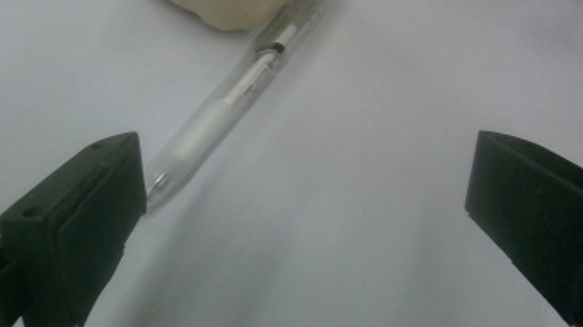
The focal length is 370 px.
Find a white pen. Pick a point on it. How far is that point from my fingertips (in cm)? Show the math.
Where the fingertips would meet: pixel (301, 149), depth ≈ 11.4 cm
White pen: pixel (173, 169), depth ≈ 14.3 cm
Forward = object depth − fingertip depth = 14.3 − 11.4 = 2.9 cm
Right of the fingertips ≈ -4.7 cm
Down from the fingertips ≈ 1.0 cm
Straight-line distance = √(forward² + right² + down²) = √(2.9² + (-4.7)² + 1.0²) = 5.6 cm
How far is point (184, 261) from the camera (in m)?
0.131
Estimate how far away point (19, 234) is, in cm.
5.7
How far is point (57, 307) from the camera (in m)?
0.060
